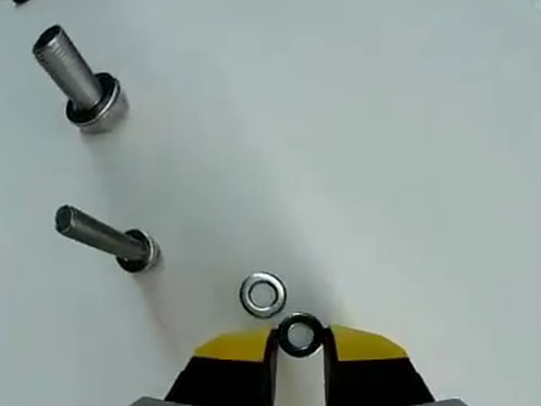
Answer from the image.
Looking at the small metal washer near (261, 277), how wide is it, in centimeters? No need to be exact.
Maybe 2 cm.
